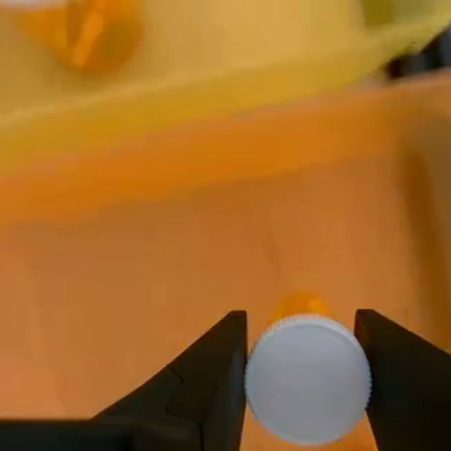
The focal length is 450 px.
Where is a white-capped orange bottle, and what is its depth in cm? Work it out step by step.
Position in the image: (305, 378)
Edges: (308, 315), (308, 444)
Apparent span = 444 - 315 = 129 px
Real span: about 2.6 cm
Depth = focal length * real span / apparent span = 450 * 2.6 / 129 = 9.1 cm
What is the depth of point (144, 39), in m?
0.173
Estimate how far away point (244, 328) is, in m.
0.093
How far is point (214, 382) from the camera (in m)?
0.068
